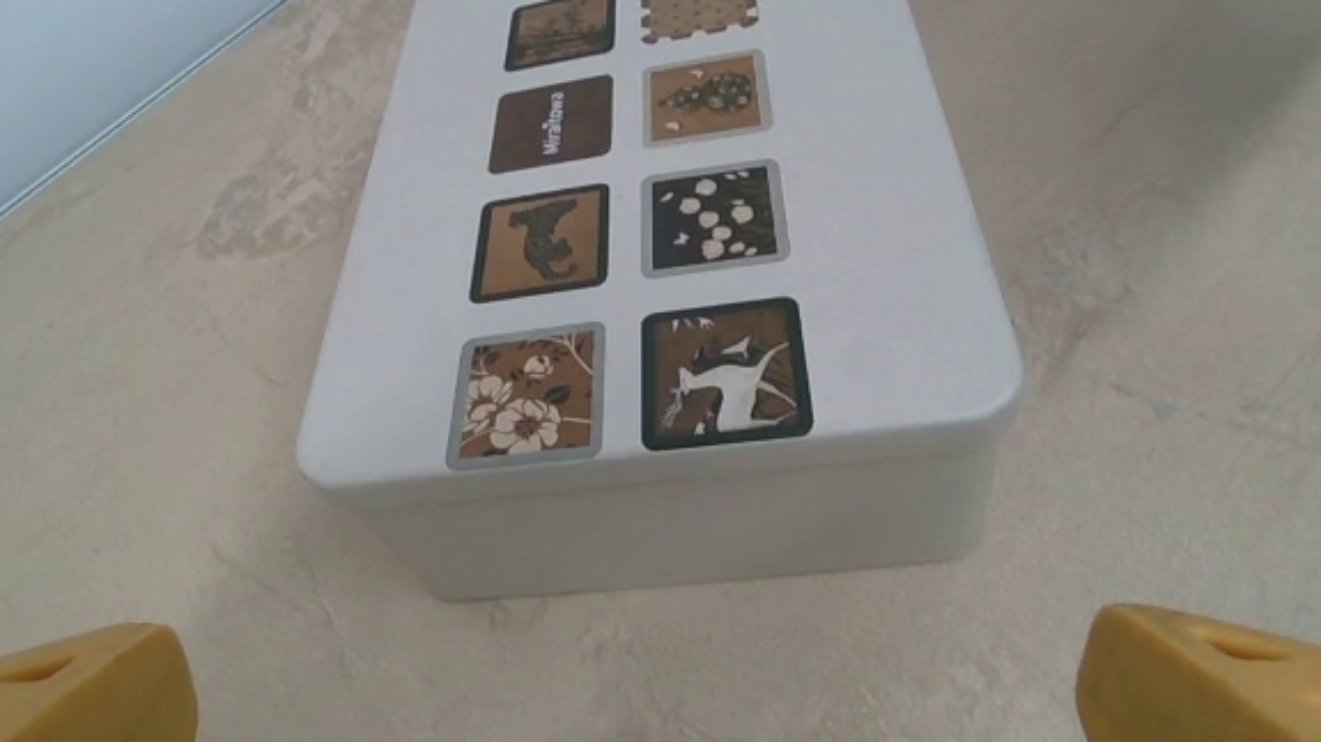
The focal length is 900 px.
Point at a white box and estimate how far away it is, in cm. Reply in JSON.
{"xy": [835, 444], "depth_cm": 20.1}
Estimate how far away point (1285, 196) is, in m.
0.305
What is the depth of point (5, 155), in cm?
55.4
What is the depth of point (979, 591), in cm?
25.1
